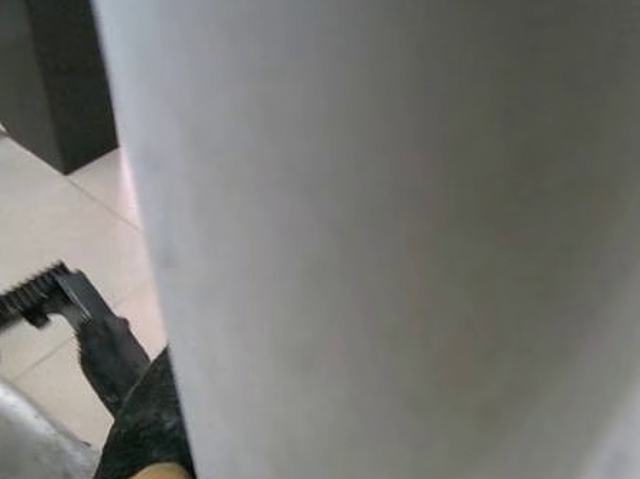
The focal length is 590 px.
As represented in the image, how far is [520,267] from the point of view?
0.139 feet

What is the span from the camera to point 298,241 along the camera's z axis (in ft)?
0.148

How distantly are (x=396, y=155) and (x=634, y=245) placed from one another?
20mm

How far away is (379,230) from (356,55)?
1.2 centimetres

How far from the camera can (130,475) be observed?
0.065m

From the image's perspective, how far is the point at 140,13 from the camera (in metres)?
0.047

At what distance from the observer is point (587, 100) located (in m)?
0.038

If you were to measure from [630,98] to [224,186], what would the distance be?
0.099 ft

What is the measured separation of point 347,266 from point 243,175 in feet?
0.035

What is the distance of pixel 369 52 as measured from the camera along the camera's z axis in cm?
3.8

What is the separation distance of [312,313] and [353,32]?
0.072 feet

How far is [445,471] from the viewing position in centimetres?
5.2

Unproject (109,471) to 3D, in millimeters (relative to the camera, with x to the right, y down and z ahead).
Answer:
(-24, 26, 67)

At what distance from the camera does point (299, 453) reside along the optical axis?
0.054 meters

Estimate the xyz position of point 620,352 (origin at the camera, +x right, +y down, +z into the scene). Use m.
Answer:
(0.025, 0.009, 0.049)

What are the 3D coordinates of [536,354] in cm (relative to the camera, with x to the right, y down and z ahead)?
(1.7, 0.9, 4.6)

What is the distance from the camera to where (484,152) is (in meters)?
0.039

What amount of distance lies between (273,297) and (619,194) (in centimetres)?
2.7
